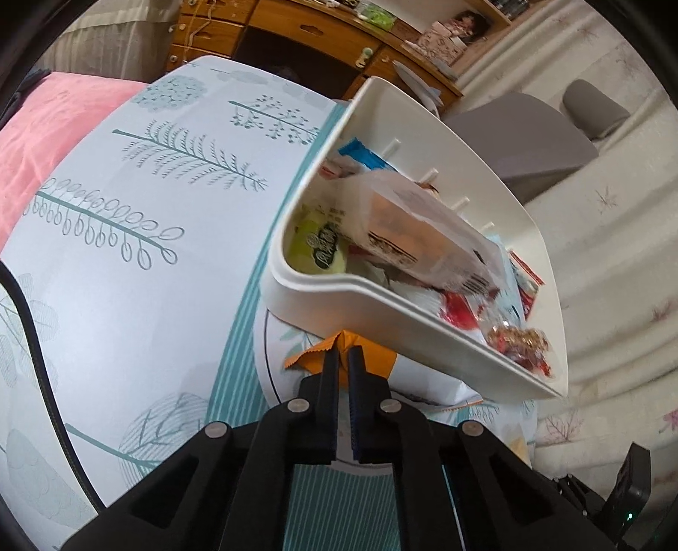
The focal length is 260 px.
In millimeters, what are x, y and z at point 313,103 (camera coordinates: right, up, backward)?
(-33, 224, -289)

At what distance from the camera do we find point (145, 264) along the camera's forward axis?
0.428 ft

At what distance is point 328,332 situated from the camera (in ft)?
0.484

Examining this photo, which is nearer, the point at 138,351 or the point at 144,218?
the point at 138,351

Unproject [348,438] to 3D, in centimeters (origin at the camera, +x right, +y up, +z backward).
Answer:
(0.6, -10.7, -15.0)

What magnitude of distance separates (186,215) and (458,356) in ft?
0.630

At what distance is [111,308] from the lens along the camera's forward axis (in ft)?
0.360

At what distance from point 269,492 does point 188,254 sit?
14.6cm

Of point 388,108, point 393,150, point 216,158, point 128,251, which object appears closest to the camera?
point 128,251

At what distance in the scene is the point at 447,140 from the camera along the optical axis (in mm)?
248

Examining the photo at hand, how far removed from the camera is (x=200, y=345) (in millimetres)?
132

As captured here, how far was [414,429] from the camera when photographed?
0.209 feet

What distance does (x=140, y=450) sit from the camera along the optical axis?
0.286 feet

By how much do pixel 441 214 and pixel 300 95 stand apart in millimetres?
286

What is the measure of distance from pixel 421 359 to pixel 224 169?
0.198 metres

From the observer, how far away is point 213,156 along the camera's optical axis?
185 millimetres

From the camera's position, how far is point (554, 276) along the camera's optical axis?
381 mm

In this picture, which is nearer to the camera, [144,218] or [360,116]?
[144,218]

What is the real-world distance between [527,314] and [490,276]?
18.9 cm

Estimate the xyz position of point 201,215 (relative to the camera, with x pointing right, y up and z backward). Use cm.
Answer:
(-9.5, 4.3, -16.2)

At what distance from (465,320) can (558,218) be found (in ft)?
1.412

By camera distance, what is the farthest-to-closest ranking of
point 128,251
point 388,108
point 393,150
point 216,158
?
point 393,150
point 388,108
point 216,158
point 128,251

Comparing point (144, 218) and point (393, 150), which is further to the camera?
point (393, 150)
